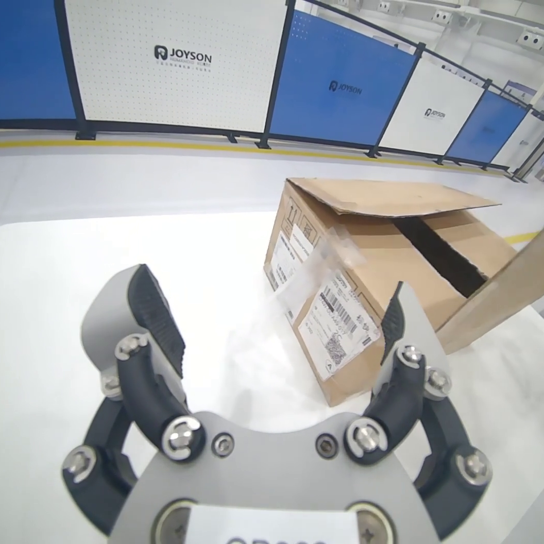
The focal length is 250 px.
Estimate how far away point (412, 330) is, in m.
0.095
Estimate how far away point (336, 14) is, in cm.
186.3
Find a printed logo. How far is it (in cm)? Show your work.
Position in the image: (185, 59)
Edge pixels: (154, 53), (210, 63)
Size in pixels = sqrt((210 - 154)^2 + (63 - 53)^2) = 57 px
True size ≈ 40.3 cm
Depth = focal length * true size / size in pixels = 250 * 40.3 / 57 = 176.8 cm
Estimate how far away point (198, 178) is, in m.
1.849
